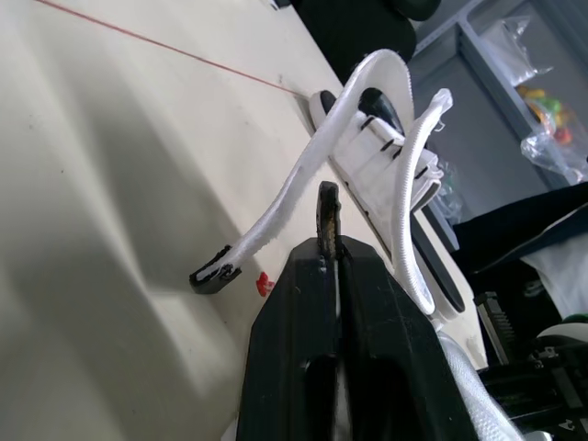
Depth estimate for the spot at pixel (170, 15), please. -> Approximately 9.0 in
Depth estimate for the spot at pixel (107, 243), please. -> Approximately 4.2 in
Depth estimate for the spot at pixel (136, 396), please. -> Approximately 3.5 in
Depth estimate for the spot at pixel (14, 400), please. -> Approximately 2.8 in
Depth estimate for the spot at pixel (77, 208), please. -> Approximately 4.1 in
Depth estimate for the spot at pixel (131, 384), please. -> Approximately 3.6 in
